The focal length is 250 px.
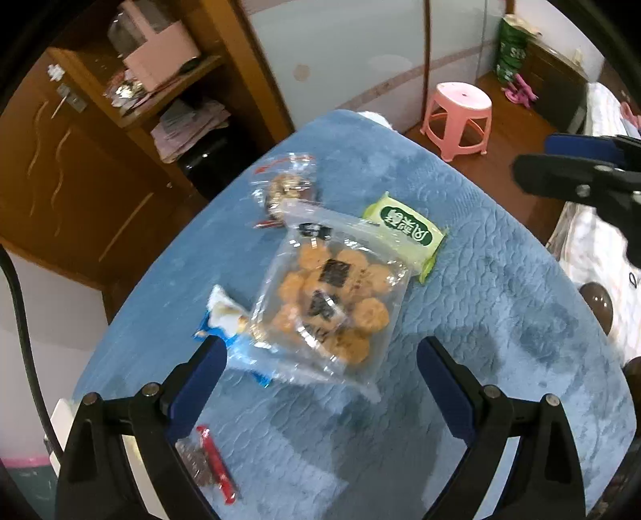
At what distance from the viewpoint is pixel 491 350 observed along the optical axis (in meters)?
0.149

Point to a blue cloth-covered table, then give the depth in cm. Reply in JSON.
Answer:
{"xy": [481, 320], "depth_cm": 15.8}

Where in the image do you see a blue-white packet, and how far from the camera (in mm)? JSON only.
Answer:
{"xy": [224, 320], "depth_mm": 180}

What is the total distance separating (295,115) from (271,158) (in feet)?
1.611

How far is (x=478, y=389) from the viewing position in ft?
0.214

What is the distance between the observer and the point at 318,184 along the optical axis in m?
0.226

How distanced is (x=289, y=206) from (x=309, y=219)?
27mm

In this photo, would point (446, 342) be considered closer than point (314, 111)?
Yes

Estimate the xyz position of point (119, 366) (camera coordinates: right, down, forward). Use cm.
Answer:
(-24.7, 12.0, 21.3)

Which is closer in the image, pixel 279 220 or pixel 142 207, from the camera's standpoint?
pixel 279 220

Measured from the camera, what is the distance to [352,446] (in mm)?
150

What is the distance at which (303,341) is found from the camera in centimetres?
14.4

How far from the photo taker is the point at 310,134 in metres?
0.250

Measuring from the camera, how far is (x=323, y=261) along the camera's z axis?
15.6 cm

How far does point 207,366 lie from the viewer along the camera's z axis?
0.087 metres

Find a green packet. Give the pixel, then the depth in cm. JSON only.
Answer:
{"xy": [409, 232], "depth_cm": 17.8}

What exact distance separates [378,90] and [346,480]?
103.6 cm

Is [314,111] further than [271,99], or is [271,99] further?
[314,111]

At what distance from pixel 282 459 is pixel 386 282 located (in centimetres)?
16.4

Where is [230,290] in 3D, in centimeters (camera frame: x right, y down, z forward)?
(-7.9, 1.8, 21.1)

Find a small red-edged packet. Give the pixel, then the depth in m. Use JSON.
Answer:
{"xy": [208, 464], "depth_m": 0.154}
